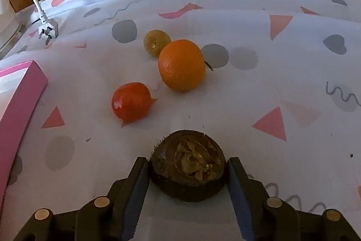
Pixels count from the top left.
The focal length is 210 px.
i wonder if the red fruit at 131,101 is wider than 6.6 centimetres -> no
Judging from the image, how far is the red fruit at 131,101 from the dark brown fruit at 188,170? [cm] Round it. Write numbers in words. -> six centimetres
